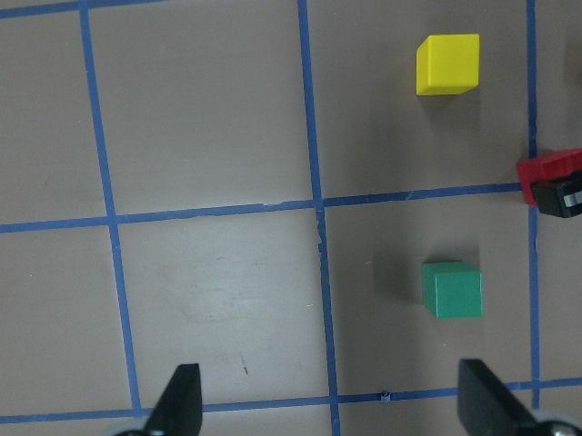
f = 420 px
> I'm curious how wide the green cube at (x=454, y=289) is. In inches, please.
roughly 2.5 in
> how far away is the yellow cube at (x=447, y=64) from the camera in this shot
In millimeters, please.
roughly 414 mm
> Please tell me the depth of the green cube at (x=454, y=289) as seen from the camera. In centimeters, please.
roughly 44.4 cm
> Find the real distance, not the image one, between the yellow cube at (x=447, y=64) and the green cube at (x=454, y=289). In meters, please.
roughly 0.230 m
